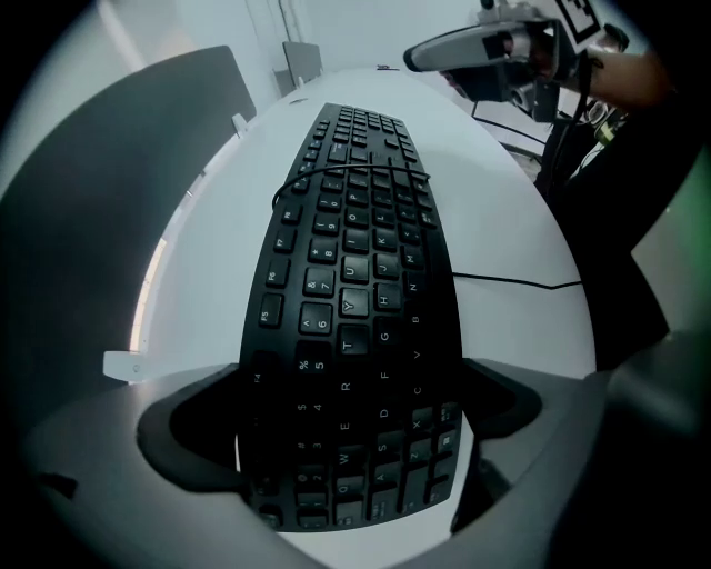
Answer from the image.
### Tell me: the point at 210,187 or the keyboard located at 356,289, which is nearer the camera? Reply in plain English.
Out of the point at 210,187 and the keyboard located at 356,289, closest to the camera is the keyboard located at 356,289.

